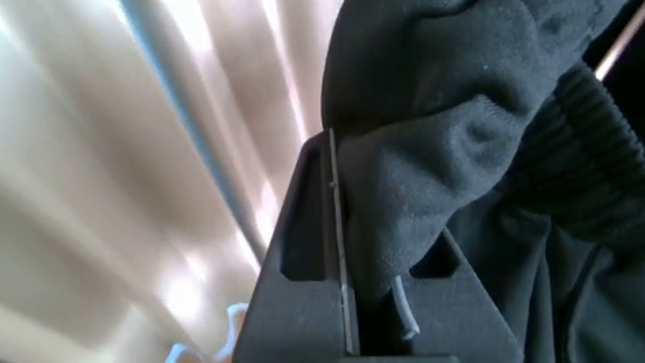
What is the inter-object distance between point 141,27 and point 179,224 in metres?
0.485

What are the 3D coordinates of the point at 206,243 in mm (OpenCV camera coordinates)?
(-272, 144, 1046)

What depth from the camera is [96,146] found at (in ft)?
2.287

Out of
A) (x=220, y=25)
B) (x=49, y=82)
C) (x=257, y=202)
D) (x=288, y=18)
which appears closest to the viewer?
(x=49, y=82)

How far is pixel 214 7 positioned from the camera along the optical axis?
26.83 inches

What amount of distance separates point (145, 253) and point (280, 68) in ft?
1.474

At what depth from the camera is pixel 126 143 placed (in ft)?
2.403

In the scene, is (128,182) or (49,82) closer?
(49,82)

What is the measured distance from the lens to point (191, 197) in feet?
2.936

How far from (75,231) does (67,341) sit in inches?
13.09

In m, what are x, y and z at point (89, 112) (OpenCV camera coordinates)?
(-0.346, -0.102, 0.650)

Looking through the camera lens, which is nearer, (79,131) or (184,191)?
(79,131)

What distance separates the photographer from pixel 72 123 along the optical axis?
0.637 metres

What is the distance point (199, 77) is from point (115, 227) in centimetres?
31.5

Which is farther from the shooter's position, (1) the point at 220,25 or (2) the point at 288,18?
(2) the point at 288,18

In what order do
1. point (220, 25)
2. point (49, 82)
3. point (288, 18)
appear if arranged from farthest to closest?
point (288, 18) > point (220, 25) > point (49, 82)

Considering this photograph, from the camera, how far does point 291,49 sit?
931mm

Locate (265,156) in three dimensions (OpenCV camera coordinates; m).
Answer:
(-0.136, -0.061, 1.051)

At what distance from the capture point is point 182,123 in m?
0.740

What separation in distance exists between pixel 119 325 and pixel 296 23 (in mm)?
778

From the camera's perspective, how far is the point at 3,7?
476 mm

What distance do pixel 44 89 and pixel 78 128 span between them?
0.306 ft

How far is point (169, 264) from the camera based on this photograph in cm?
98.4
